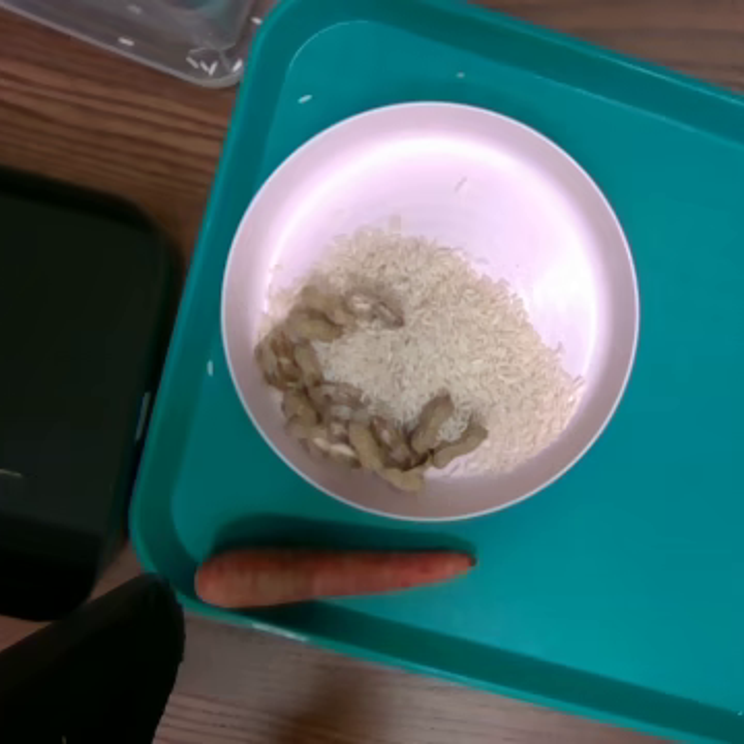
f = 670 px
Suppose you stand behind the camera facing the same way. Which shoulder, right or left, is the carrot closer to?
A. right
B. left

B.

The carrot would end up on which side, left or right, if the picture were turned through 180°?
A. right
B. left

A.

